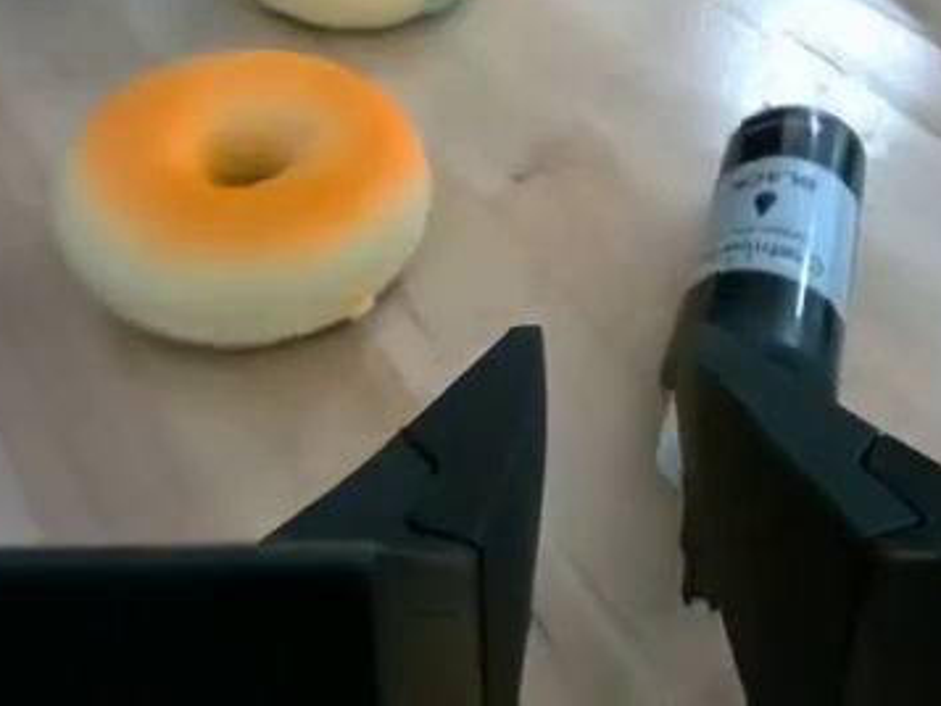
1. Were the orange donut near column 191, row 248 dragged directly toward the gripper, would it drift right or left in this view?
right
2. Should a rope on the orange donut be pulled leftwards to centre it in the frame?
no
